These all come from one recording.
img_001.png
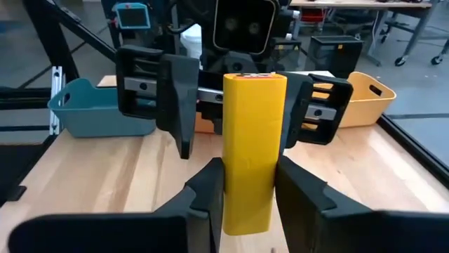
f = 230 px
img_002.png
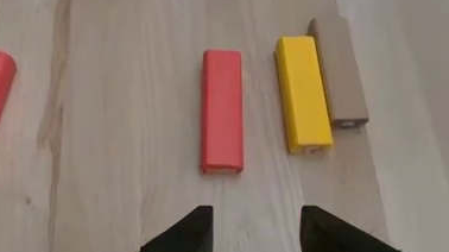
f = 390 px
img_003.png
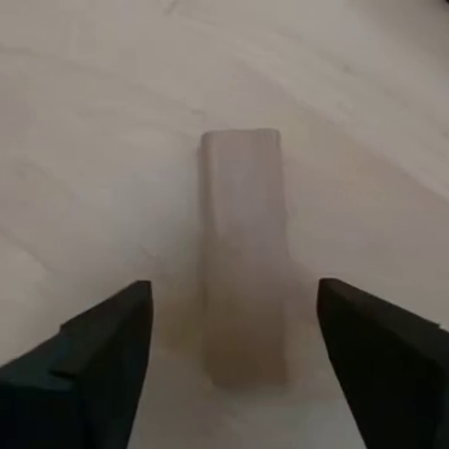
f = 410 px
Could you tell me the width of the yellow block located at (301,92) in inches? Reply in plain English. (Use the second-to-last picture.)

Best guess: 1.0 inches.

